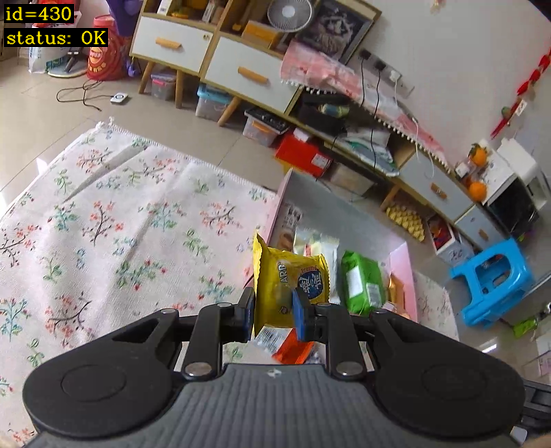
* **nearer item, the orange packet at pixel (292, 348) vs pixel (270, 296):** Pixel (270, 296)
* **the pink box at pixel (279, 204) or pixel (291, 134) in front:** The pink box at pixel (279, 204)
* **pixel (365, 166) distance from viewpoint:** 41 in
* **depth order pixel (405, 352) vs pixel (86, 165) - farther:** Pixel (86, 165)
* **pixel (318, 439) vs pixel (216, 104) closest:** Pixel (318, 439)
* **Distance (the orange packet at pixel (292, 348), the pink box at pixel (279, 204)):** 7 in
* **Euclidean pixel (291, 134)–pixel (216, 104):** 14 in
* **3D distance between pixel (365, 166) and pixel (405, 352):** 43 in
